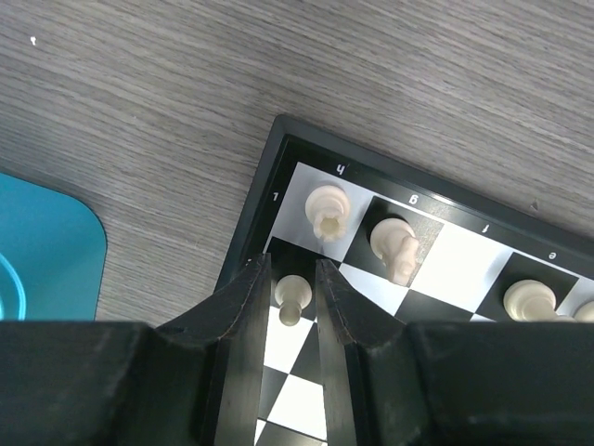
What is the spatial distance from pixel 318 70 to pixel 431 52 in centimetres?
4.5

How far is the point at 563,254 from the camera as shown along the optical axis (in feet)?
0.484

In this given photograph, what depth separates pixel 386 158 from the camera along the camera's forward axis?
0.140m

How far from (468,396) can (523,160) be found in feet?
0.502

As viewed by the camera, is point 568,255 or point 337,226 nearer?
point 337,226

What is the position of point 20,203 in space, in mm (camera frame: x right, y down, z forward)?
(-115, -8, 148)

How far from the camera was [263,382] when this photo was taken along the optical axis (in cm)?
17.5

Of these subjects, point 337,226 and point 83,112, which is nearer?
point 337,226

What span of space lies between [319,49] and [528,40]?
8.1 centimetres

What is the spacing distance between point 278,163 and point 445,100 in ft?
0.238

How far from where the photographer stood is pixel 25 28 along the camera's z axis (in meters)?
0.146

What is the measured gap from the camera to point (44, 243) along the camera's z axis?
0.137 metres

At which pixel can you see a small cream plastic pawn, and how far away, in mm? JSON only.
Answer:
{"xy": [290, 299], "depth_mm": 147}

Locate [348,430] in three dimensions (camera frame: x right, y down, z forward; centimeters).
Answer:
(1.0, 4.0, 7.0)

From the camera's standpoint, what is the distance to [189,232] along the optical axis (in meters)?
0.171

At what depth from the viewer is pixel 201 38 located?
0.473 feet

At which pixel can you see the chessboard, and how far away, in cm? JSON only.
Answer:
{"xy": [266, 181], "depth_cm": 14.5}

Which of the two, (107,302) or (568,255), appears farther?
(107,302)

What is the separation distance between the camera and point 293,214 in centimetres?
14.8
